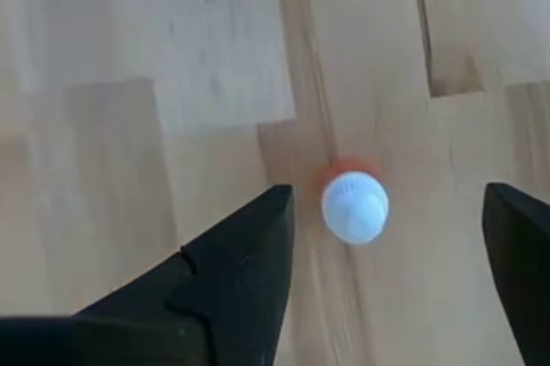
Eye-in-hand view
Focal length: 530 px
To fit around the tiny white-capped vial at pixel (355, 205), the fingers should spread 2 cm.
